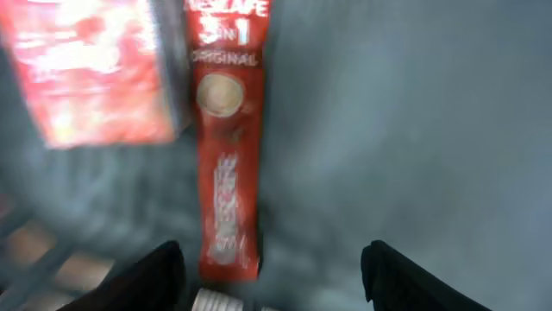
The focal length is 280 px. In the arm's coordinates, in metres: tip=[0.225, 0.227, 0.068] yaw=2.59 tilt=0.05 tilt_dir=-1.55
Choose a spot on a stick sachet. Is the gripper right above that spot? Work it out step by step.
Stick sachet: at (226, 148)
Spot straight below the gripper: (277, 185)
Offset right in the image ≈ -0.022 m
Offset up in the image ≈ 0.024 m
Image right, in the arm's axes = (cos(yaw), sin(yaw)) = (cos(2.59), sin(2.59)) = (-0.852, 0.524)
Image up, in the arm's axes = (-sin(yaw), cos(yaw)) = (-0.524, -0.852)
Move = offset right × image right + offset up × image up = -0.022 × (-0.852, 0.524) + 0.024 × (-0.524, -0.852) = (0.006, -0.032) m
Goal = tip + move = (0.225, 0.227) + (0.006, -0.032) = (0.231, 0.195) m
Distance to move = √(0.006² + (-0.032)²) = 0.033 m
Lined up (within 0.02 m)? 0.033 ≥ 0.02, so no
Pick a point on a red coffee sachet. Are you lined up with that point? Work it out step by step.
Red coffee sachet: at (226, 173)
Spot straight below the gripper: (277, 185)
Offset right in the image ≈ -0.023 m
Offset up in the image ≈ 0.011 m
Image right, in the arm's axes = (cos(yaw), sin(yaw)) = (cos(2.59), sin(2.59)) = (-0.852, 0.524)
Image up, in the arm's axes = (-sin(yaw), cos(yaw)) = (-0.524, -0.852)
Move = offset right × image right + offset up × image up = -0.023 × (-0.852, 0.524) + 0.011 × (-0.524, -0.852) = (0.014, -0.021) m
Goal = tip + move = (0.225, 0.227) + (0.014, -0.021) = (0.239, 0.206) m
Distance to move = √(0.014² + (-0.021)²) = 0.025 m
Lined up (within 0.02 m)? 0.025 ≥ 0.02, so no
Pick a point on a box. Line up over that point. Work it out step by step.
Box: at (95, 70)
Spot straight below the gripper: (277, 185)
Offset right in the image ≈ -0.061 m
Offset up in the image ≈ 0.057 m
Image right, in the arm's axes = (cos(yaw), sin(yaw)) = (cos(2.59), sin(2.59)) = (-0.852, 0.524)
Image up, in the arm's axes = (-sin(yaw), cos(yaw)) = (-0.524, -0.852)
Move = offset right × image right + offset up × image up = -0.061 × (-0.852, 0.524) + 0.057 × (-0.524, -0.852) = (0.022, -0.081) m
Goal = tip + move = (0.225, 0.227) + (0.022, -0.081) = (0.247, 0.146) m
Distance to move = √(0.022² + (-0.081)²) = 0.084 m
Lined up to begin with (within 0.02 m)? 0.084 ≥ 0.02, so no
